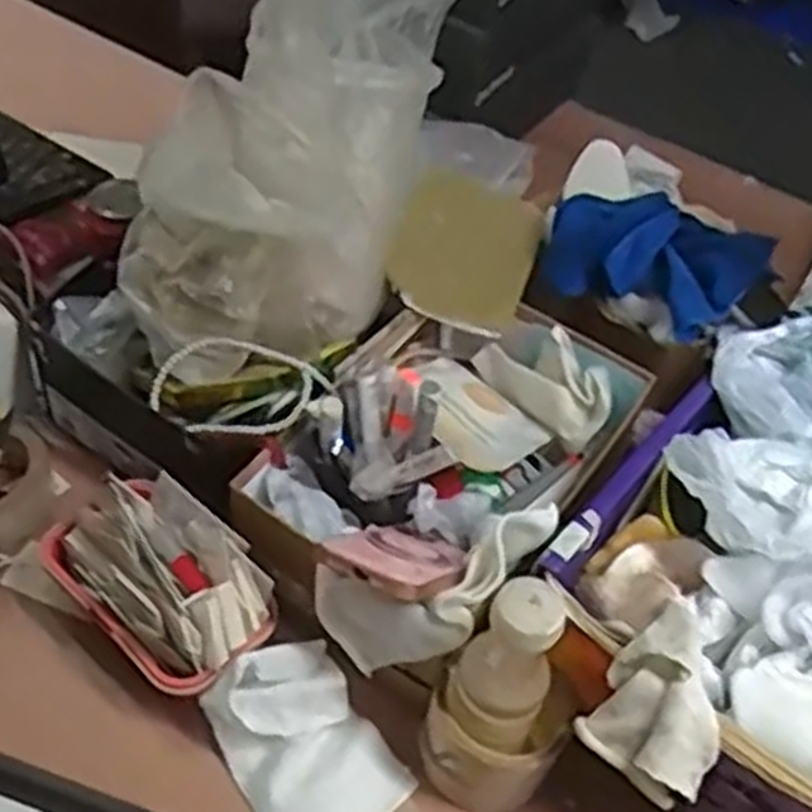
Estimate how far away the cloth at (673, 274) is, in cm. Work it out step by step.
Edges: (555, 207), (755, 286)
True span ≈ 17.2 cm
Span in pixels = √((755 - 555)² + (286 - 207)²) = 215 px
Focal length ≈ 1020 px
Depth = focal length × true span / span in pixels = 1020 × 17.2 / 215 = 81.6 cm
